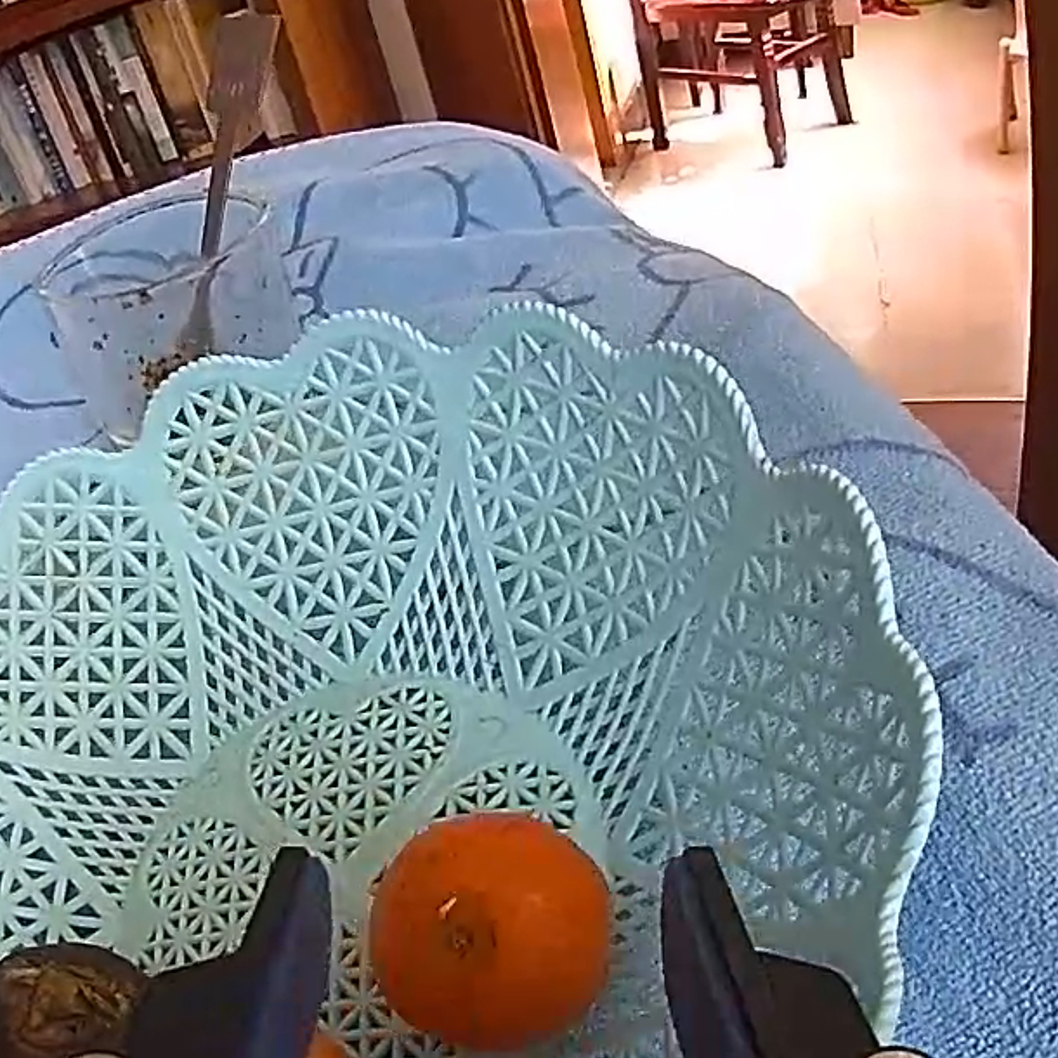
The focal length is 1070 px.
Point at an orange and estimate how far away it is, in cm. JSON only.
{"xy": [491, 930], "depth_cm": 14.9}
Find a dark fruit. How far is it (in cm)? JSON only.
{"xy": [58, 1005], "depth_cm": 16.8}
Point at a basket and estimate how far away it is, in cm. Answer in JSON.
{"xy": [326, 519], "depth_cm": 23.8}
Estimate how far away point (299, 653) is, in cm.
23.8
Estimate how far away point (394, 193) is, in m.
0.404
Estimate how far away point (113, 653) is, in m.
0.236
